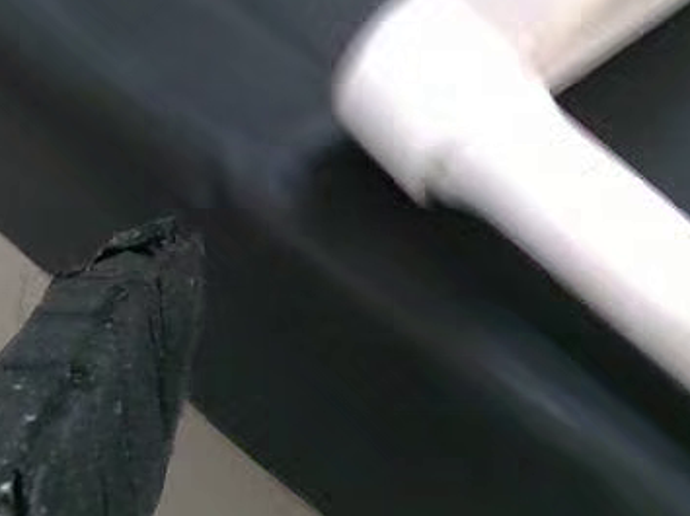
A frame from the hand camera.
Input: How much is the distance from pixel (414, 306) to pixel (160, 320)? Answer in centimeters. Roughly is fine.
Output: Close to 9 centimeters.
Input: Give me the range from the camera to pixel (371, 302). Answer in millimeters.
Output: About 176 millimeters.
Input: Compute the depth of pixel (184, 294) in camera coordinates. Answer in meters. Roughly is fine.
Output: Maybe 0.10 meters.
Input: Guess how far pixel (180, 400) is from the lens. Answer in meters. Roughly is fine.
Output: Pixel (180, 400) sits about 0.10 meters away.
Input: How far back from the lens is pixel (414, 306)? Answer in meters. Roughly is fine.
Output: Looks like 0.18 meters.
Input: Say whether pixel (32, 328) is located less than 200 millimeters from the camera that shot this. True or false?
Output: True
